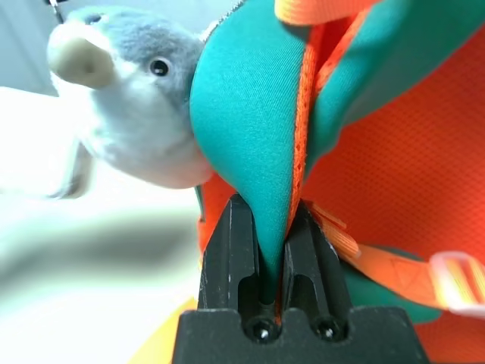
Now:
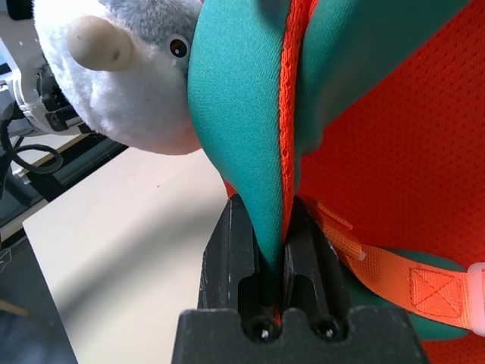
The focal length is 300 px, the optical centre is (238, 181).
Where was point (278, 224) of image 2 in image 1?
moved
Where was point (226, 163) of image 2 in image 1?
moved
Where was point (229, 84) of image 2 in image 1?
moved
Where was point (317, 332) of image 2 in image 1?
on the gripper
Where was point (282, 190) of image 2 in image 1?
moved
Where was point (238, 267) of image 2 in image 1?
on the gripper
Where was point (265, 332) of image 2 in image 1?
on the gripper
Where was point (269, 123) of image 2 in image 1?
moved
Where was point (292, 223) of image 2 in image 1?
on the gripper
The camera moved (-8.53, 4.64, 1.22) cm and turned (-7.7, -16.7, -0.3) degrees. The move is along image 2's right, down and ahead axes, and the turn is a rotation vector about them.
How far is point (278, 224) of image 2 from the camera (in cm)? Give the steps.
In image 1: it moved, so can't triangulate
Depth ≈ 8.8 cm
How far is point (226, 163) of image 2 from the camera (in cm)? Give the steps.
In image 1: it moved, so can't triangulate
Depth ≈ 9.6 cm
